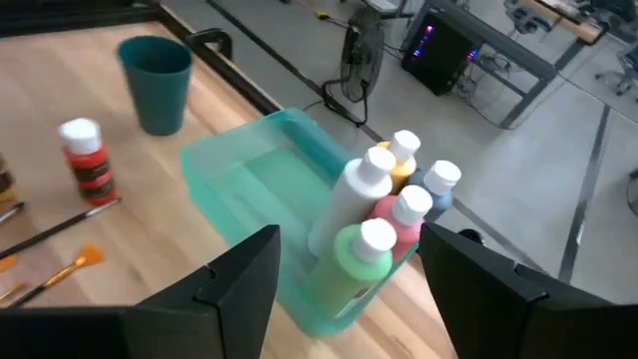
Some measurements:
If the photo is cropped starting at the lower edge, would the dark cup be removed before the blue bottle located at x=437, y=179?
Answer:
no
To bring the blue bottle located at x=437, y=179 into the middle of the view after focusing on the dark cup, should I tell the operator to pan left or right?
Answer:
right
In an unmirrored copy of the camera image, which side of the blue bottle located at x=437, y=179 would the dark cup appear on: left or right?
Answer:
left
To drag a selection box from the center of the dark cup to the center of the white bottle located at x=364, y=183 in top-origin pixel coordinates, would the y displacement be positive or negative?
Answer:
positive
